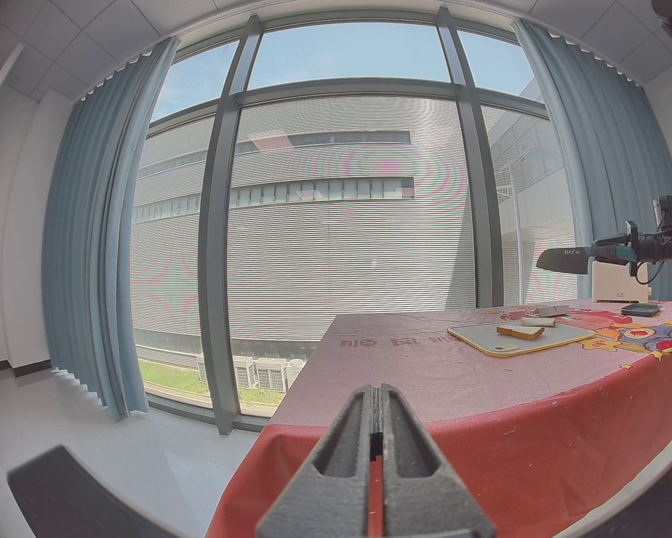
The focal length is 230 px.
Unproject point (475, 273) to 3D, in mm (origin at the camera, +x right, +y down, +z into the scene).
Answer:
(772, 25, 1130)

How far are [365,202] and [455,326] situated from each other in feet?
3.025

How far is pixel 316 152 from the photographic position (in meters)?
1.271

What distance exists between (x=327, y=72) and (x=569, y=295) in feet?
7.166

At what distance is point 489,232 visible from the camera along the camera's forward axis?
956 mm

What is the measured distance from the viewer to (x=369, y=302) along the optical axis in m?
1.217

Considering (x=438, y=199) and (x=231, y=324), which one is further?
(x=231, y=324)

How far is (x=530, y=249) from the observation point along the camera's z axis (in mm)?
1070

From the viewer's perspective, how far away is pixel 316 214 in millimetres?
1262

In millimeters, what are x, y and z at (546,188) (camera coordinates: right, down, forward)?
(1330, -536, 1047)

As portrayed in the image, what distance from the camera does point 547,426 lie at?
122 millimetres

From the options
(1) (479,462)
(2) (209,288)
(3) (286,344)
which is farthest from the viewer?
(3) (286,344)

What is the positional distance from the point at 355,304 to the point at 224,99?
1.501 metres

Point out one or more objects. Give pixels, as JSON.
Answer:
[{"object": "blade", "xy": [565, 260]}]

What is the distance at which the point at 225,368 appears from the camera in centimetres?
124.7

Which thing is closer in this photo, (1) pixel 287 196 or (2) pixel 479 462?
(2) pixel 479 462

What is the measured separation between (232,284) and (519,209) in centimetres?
179.2

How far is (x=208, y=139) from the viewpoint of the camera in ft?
4.320
